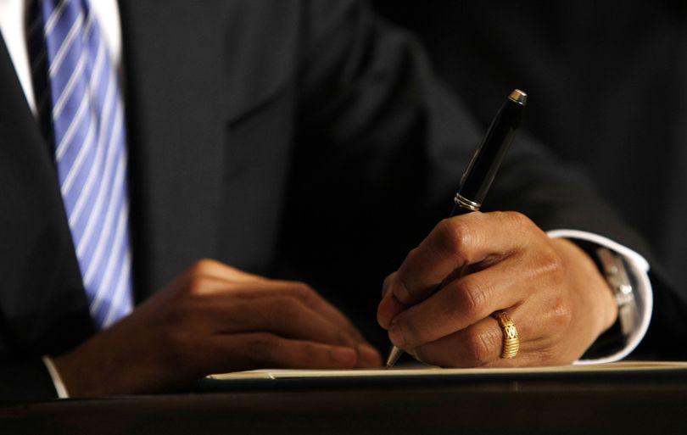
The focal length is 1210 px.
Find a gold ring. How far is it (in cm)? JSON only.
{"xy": [508, 335], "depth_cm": 50.5}
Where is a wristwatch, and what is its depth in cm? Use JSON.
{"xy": [620, 288], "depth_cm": 62.9}
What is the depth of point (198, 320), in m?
0.58
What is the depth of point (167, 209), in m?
0.71
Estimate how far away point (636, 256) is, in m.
0.65
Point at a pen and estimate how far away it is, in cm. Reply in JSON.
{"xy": [483, 168], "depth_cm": 50.8}
